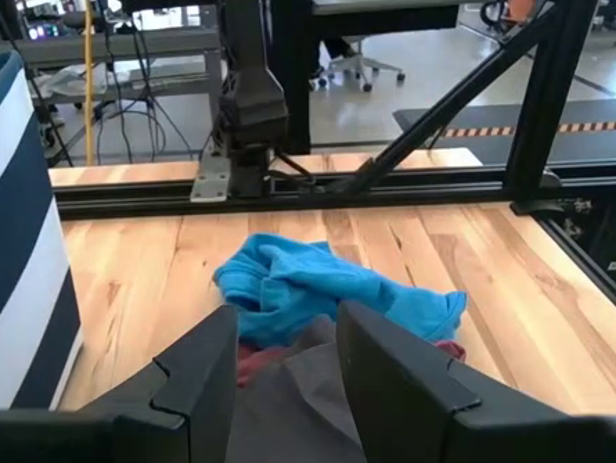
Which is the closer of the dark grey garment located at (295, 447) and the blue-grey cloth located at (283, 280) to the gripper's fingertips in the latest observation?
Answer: dark grey garment
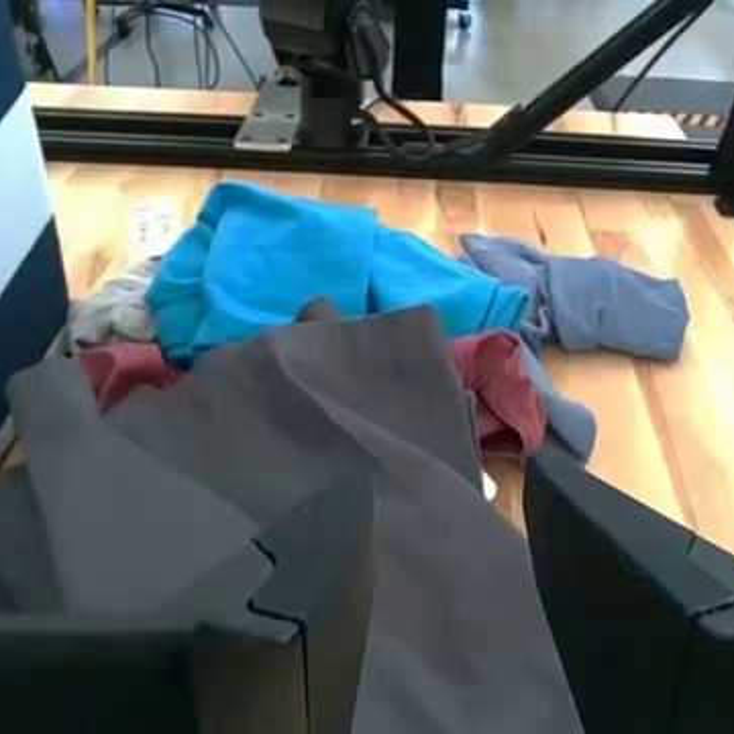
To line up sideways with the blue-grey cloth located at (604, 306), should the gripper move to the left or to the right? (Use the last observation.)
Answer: right
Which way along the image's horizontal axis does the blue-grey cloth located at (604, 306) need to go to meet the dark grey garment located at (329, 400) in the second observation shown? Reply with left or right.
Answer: left
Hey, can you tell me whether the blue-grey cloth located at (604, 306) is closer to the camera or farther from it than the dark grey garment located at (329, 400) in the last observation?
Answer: farther
